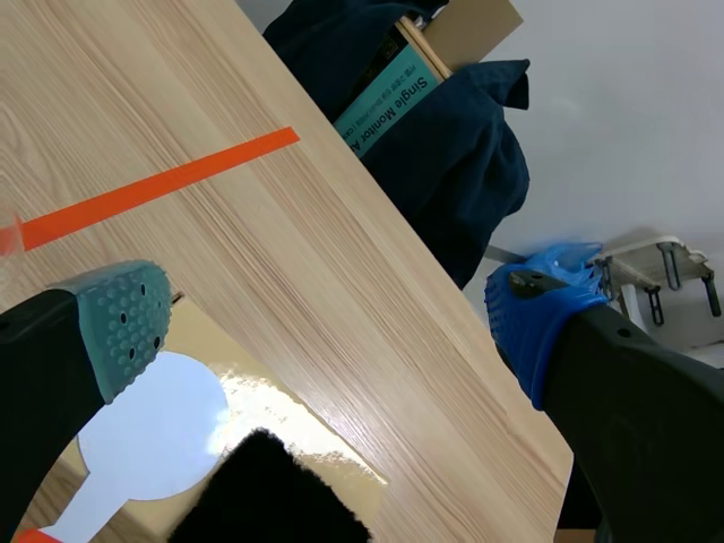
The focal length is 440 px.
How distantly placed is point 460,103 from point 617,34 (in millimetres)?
709

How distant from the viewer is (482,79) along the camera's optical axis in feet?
1.795

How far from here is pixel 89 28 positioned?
0.402m

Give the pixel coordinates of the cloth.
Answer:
[272, 498]

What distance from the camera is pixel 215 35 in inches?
19.34

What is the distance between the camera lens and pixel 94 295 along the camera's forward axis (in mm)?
92

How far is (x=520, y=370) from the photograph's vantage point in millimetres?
105

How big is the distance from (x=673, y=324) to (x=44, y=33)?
248.4cm

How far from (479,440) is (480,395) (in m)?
0.051

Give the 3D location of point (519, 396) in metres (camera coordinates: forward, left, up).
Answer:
(0.541, -0.185, -0.157)

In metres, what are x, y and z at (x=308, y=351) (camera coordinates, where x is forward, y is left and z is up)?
(0.398, 0.055, -0.074)

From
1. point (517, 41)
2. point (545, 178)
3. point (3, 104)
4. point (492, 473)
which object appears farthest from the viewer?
point (545, 178)

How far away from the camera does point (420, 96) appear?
21.84 inches

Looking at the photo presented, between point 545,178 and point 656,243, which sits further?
point 656,243

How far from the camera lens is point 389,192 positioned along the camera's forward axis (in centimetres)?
59.6

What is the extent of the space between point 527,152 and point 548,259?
65.2cm

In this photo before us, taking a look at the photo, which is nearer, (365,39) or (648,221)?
(365,39)

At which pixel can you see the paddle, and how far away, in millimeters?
[158, 441], 211 millimeters

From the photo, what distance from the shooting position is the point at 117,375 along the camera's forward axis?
10.2 centimetres
